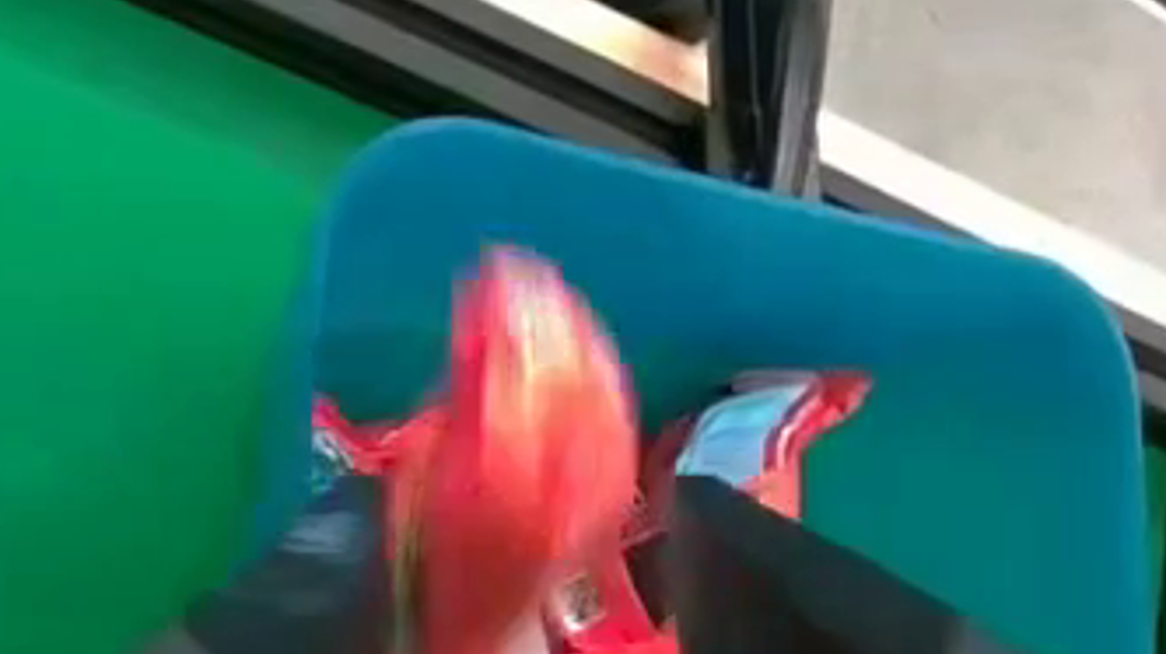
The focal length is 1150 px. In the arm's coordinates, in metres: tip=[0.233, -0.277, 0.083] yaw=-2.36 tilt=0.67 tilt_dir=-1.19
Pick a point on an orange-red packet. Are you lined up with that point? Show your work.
Orange-red packet: pixel (505, 522)
Spot straight below the gripper: (512, 552)
Gap right in the image ≈ -0.001 m
Gap up in the image ≈ 0.004 m
Image right, in the arm's axes = (cos(yaw), sin(yaw)) = (cos(-2.36), sin(-2.36)) = (-0.710, -0.704)
Image up, in the arm's axes = (-sin(yaw), cos(yaw)) = (0.704, -0.710)
Move = gap right × image right + gap up × image up = -0.001 × (-0.710, -0.704) + 0.004 × (0.704, -0.710) = (0.004, -0.002) m
New position = tip + move = (0.233, -0.277) + (0.004, -0.002) = (0.237, -0.279) m
Distance to move = √(0.004² + (-0.002)²) = 0.004 m
Lined up (within 0.02 m)? 0.004 < 0.02, so yes
